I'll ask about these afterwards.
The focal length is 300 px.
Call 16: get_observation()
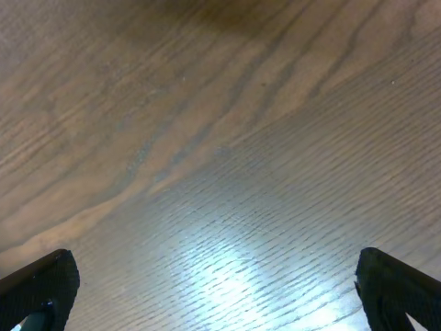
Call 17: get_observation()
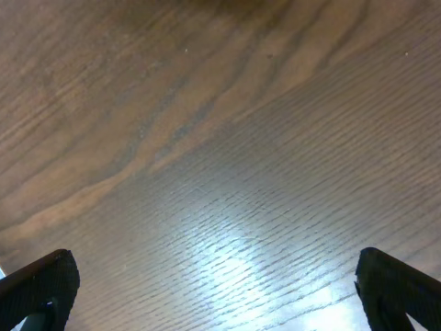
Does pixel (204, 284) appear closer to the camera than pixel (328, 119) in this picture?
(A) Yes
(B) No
B
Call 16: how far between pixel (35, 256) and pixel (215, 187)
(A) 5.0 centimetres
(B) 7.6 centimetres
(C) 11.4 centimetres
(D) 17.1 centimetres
D
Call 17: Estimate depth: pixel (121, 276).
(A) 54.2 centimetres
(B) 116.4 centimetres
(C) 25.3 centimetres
C
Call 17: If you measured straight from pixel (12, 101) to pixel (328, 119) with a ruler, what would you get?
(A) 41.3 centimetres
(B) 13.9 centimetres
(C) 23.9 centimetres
C
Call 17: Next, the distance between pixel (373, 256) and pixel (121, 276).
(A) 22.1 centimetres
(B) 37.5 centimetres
A
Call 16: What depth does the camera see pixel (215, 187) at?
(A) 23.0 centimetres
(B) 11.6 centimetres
A
